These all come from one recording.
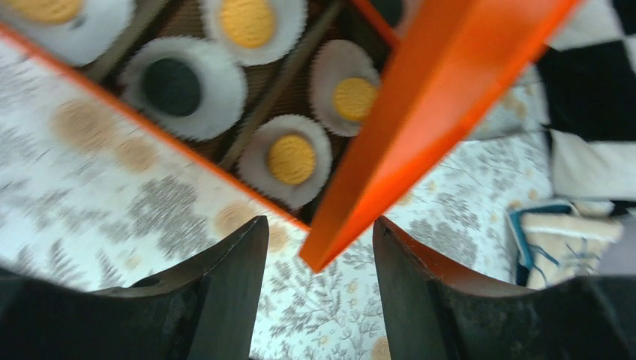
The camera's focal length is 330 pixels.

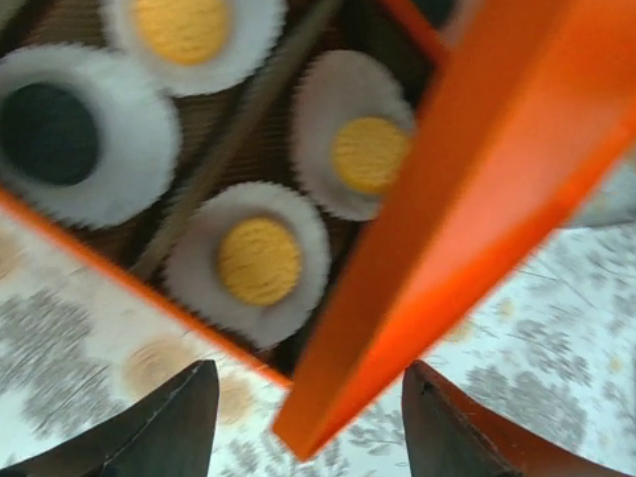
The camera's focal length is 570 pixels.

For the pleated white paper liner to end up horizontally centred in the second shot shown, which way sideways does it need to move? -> Right.
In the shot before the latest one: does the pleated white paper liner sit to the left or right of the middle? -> Left.
